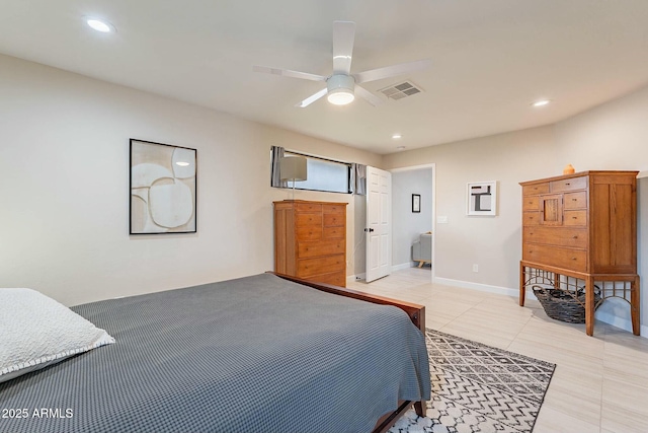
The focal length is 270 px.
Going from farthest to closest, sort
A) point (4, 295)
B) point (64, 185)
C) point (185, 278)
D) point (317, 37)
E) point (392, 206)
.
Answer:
1. point (392, 206)
2. point (185, 278)
3. point (64, 185)
4. point (317, 37)
5. point (4, 295)

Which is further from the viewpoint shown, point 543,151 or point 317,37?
point 543,151

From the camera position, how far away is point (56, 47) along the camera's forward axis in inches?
84.2

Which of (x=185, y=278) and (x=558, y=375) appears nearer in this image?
(x=558, y=375)

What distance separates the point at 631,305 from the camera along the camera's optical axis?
2824 mm

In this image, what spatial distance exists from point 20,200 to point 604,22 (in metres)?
4.63

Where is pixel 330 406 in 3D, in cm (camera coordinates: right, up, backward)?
(3, -75, -109)

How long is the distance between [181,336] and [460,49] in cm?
272

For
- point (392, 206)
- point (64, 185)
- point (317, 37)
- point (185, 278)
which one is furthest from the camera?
point (392, 206)

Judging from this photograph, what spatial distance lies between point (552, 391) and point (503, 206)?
3058 millimetres

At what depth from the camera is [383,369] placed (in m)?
1.37

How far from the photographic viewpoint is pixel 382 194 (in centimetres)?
556

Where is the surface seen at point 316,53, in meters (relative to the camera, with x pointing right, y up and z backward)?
(-0.06, 1.32, -2.22)

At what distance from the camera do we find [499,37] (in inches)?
79.7

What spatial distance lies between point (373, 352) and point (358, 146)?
444 centimetres

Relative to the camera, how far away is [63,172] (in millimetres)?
2480

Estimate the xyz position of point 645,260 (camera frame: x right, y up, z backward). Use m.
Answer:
(3.28, -0.44, -2.80)

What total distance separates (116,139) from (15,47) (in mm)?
884

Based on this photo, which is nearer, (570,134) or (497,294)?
(570,134)

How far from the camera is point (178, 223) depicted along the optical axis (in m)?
3.14

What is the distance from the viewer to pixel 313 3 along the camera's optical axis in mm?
1705

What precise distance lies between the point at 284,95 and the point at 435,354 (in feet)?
9.73

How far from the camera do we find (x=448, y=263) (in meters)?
5.01
